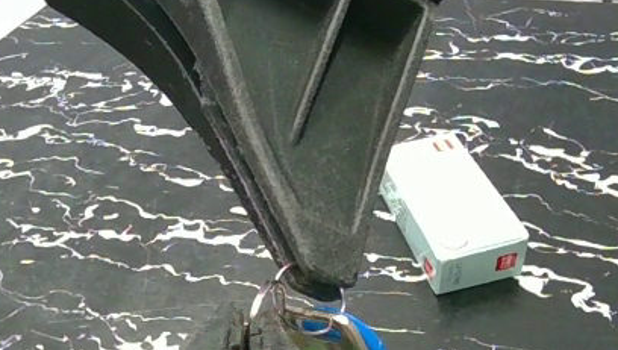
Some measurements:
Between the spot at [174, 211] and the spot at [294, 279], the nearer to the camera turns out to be the spot at [294, 279].
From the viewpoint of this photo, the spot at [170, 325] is 40 cm away.
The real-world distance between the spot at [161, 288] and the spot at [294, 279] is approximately 29 cm.
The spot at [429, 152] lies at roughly 45 cm from the camera.
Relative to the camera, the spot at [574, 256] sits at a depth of 41 cm.
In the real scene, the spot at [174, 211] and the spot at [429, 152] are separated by 19 cm, point to point.
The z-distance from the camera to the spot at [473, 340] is 37 cm.
